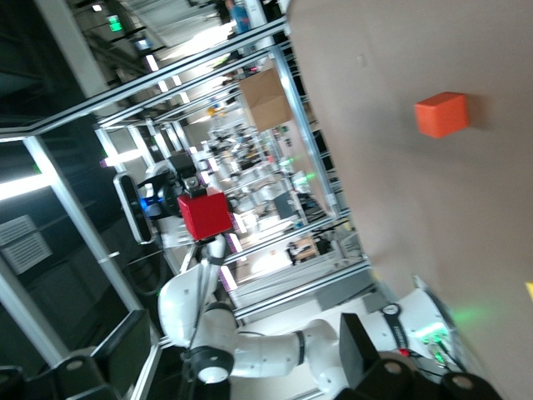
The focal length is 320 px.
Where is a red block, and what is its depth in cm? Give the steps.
Position in the image: (443, 112)
Opposite edges: (436, 95), (449, 133)
Apparent span = √((449 − 436)² + (133 − 95)²) = 40 px
Actual span ≈ 6.0 cm
Distance = focal length × actual span ÷ apparent span = 320 × 6.0 ÷ 40 = 48.0 cm
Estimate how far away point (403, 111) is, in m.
0.634
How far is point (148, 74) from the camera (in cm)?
128.1
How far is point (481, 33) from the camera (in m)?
0.377
